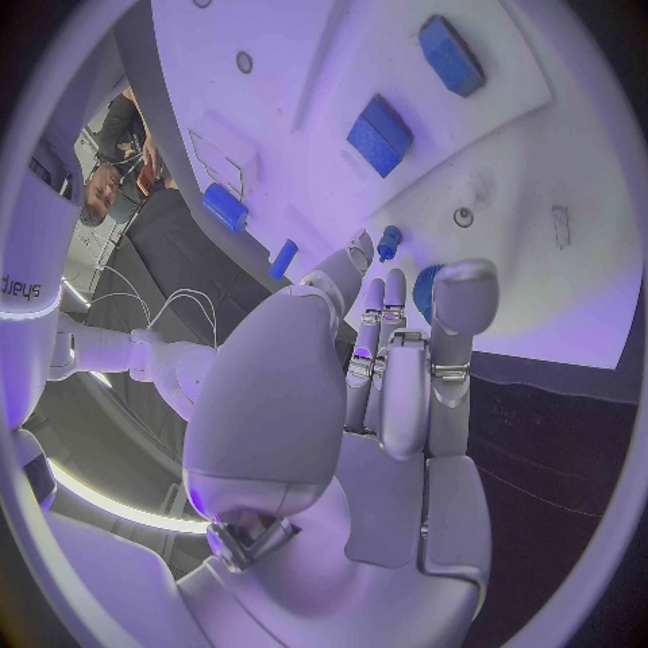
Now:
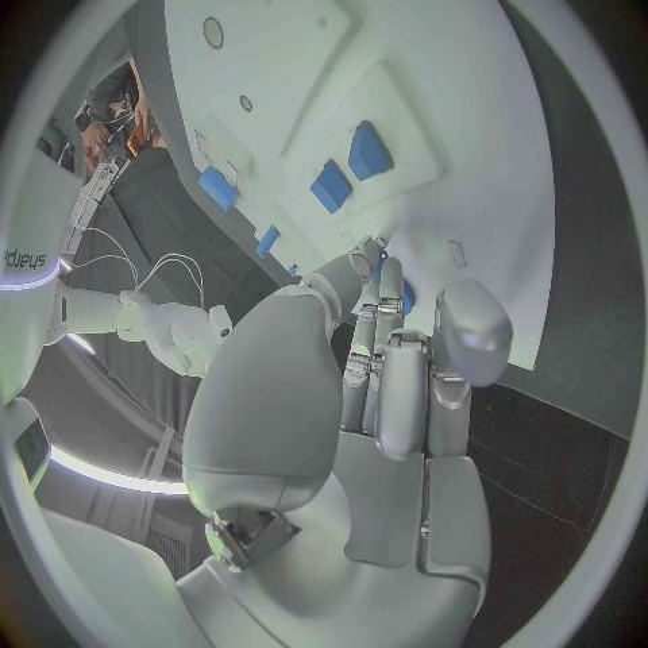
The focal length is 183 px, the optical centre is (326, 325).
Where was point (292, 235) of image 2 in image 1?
[313, 246]
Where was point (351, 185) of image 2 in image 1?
[411, 131]
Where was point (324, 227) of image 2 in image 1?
[360, 223]
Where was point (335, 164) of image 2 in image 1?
[383, 100]
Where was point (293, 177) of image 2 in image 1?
[313, 157]
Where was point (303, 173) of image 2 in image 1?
[328, 142]
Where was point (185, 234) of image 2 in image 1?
[202, 272]
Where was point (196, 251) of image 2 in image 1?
[213, 288]
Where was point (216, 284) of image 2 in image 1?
[232, 318]
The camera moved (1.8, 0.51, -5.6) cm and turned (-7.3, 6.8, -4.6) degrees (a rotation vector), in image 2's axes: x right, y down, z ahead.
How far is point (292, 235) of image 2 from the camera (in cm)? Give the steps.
Match in image 1: (313, 246)
Lens distortion: too large to triangulate
Depth by eye ≈ 24.2 cm
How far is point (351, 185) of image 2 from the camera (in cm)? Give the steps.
Match in image 1: (411, 131)
Lens distortion: too large to triangulate
Depth by eye ≈ 10.8 cm
